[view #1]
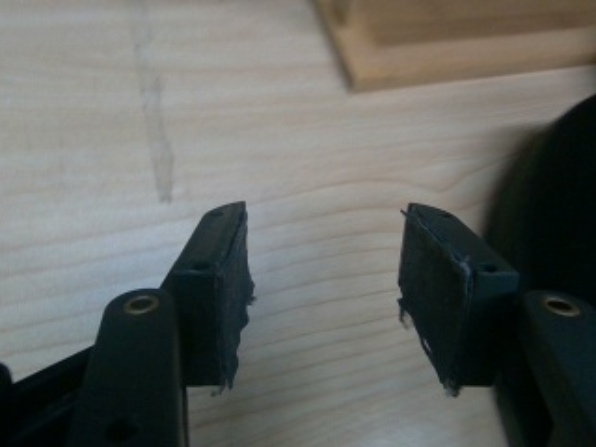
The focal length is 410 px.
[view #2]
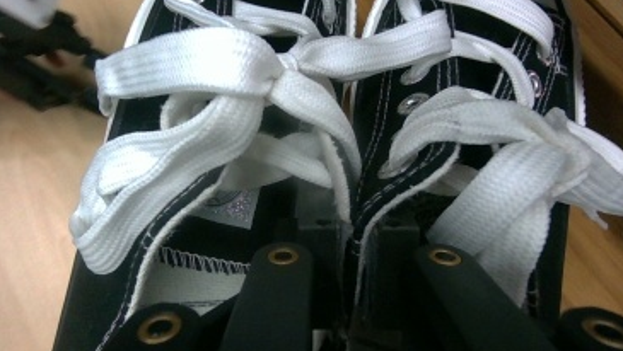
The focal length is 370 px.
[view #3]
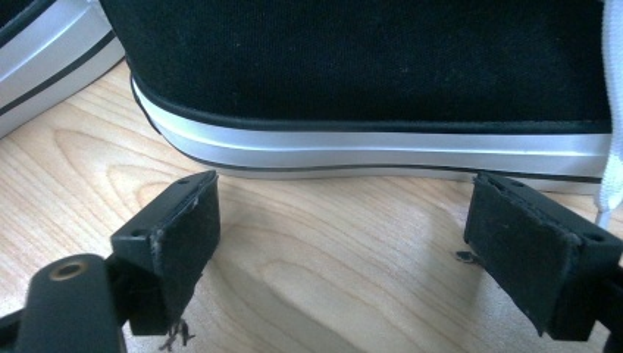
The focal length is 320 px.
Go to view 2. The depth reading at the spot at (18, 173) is 32.6 cm.
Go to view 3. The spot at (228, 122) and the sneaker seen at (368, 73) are 3.9 cm apart.
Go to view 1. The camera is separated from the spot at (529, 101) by 22.1 cm.
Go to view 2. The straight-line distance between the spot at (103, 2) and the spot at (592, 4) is 45.2 cm.
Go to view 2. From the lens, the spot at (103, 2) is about 40.5 cm away.
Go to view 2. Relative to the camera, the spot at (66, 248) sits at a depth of 31.2 cm.
